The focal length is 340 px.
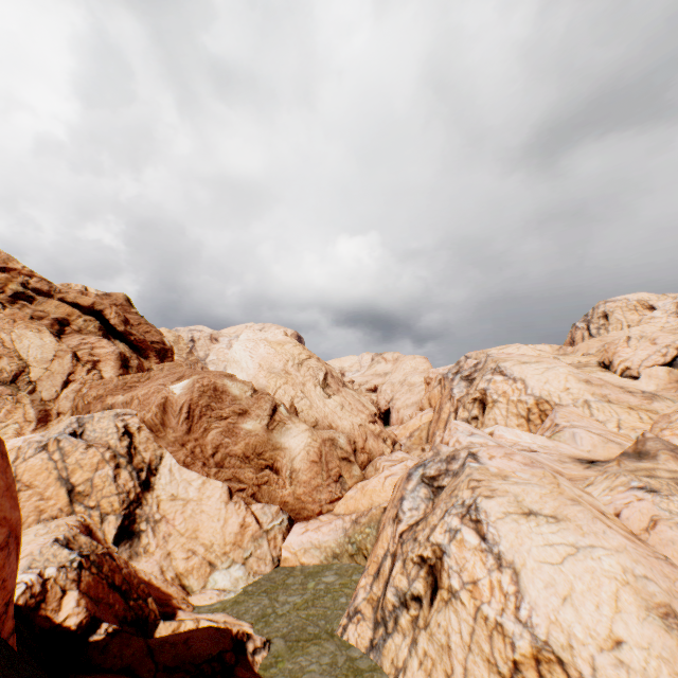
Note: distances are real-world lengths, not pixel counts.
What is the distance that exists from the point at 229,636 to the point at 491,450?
13.0 meters

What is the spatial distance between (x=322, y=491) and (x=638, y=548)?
21.2 m

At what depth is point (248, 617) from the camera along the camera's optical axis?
651 inches

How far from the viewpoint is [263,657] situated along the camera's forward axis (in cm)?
1338

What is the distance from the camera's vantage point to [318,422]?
111ft

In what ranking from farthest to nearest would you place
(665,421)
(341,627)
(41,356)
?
(41,356) > (665,421) > (341,627)

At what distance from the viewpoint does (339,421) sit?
115 feet

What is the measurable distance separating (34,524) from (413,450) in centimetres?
3481

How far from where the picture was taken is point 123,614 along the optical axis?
1353 centimetres

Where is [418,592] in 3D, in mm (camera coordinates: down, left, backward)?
(9122, -2875, -12188)

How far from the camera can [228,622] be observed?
15.8 metres

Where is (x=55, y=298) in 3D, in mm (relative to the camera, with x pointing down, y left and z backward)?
(-4531, 31478, -37656)

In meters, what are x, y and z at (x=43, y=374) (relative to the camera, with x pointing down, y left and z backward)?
(3.17, 26.35, -30.28)

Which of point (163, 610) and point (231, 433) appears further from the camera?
point (231, 433)

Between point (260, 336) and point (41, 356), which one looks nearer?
point (41, 356)

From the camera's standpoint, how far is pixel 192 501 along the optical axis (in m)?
24.0

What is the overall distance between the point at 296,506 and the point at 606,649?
2184 centimetres

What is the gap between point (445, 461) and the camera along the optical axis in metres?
16.3

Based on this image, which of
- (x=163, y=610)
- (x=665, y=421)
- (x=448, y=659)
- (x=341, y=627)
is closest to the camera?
(x=448, y=659)

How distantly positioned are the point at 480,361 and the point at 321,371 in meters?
19.8

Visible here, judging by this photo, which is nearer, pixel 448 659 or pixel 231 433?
pixel 448 659

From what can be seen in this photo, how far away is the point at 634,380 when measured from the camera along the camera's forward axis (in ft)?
126

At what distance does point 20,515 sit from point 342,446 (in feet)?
83.4
